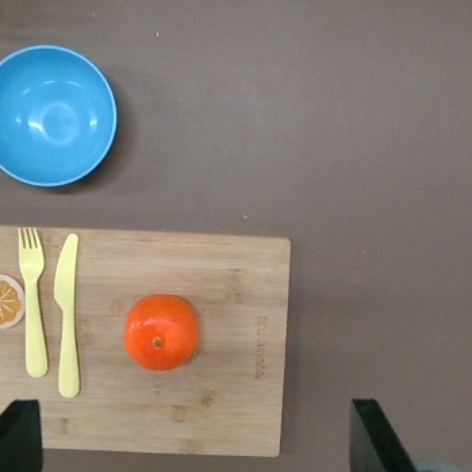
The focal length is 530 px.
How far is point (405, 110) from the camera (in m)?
0.56
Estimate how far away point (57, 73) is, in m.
0.53
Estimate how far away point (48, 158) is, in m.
0.54
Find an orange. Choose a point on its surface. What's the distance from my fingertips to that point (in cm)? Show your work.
Where the fingertips would meet: pixel (197, 410), depth ~ 16.4 cm
Orange: pixel (161, 330), depth ~ 49.8 cm
Forward = object depth - fingertip depth = 49.8 - 16.4 = 33.4 cm
Right of the fingertips ~ -5.5 cm
Down from the fingertips ~ 5.0 cm
Total distance = sqrt(forward**2 + right**2 + down**2) = sqrt(33.4**2 + (-5.5)**2 + 5.0**2) = 34.2 cm
